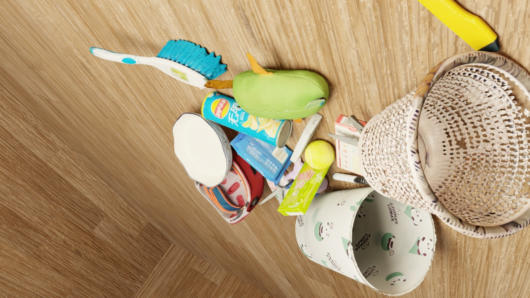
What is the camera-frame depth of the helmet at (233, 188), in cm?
110.6
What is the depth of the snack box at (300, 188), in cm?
88.5
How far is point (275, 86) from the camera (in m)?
0.688
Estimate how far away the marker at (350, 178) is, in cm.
86.7
